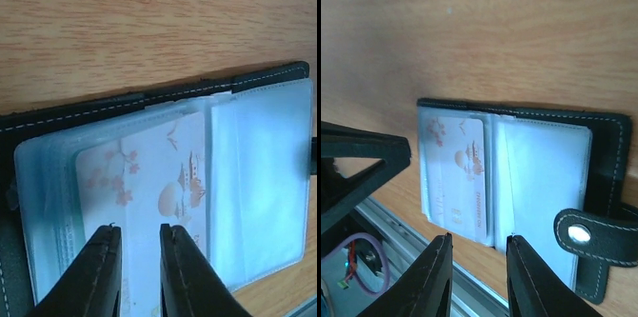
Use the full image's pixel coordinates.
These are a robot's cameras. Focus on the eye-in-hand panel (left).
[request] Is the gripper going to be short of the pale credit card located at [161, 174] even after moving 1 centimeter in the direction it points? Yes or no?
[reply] yes
